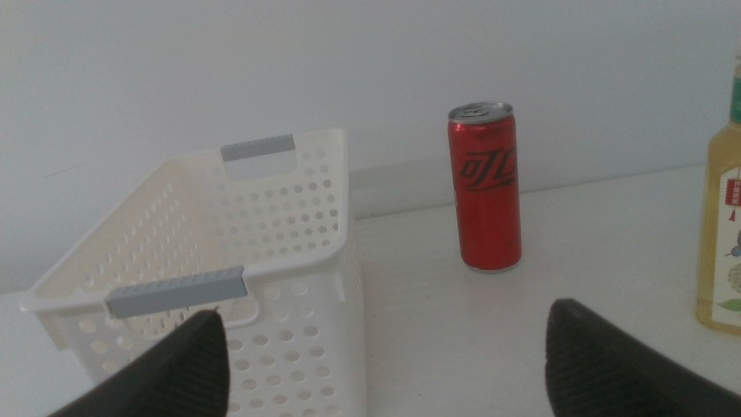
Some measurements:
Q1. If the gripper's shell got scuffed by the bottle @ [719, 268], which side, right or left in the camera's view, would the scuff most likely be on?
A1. Right.

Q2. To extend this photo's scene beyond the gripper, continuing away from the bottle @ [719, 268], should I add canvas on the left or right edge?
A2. Left.

